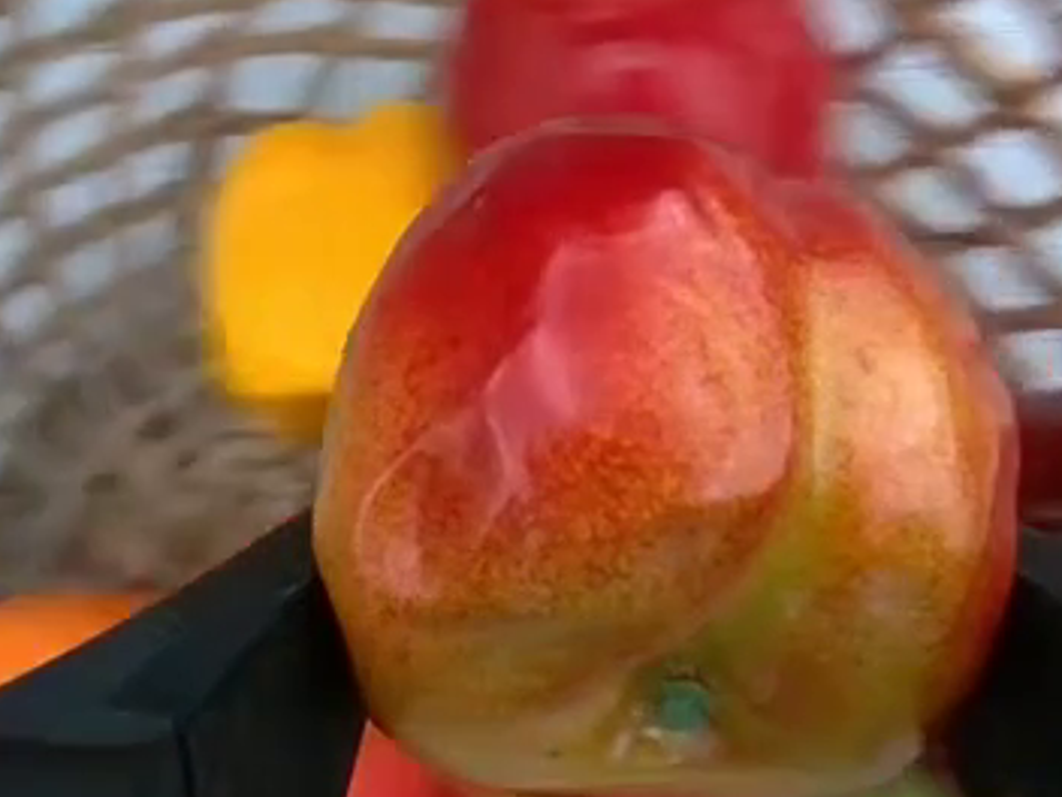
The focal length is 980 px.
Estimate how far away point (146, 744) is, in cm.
5.5
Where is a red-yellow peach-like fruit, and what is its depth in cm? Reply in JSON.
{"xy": [653, 463], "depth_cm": 7.0}
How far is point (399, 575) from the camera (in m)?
0.074
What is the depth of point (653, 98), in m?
0.159
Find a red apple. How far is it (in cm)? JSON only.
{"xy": [638, 7], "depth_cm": 16.0}
